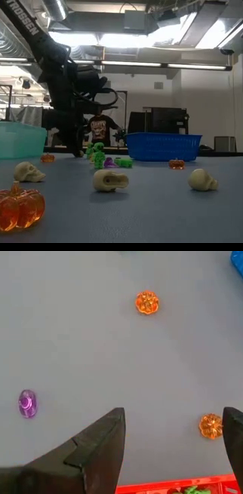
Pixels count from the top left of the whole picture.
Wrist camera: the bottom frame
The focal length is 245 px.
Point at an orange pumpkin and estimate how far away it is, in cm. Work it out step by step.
Location: (210, 427)
Edge pixels: (210, 413), (210, 439)
Apparent span = 439 - 413 = 26 px
Physical span ≈ 2.4 cm
Depth = focal length * physical span / apparent span = 245 * 2.4 / 26 = 22.6 cm
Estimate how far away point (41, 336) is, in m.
0.230
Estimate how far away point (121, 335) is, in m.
0.245
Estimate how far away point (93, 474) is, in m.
0.061
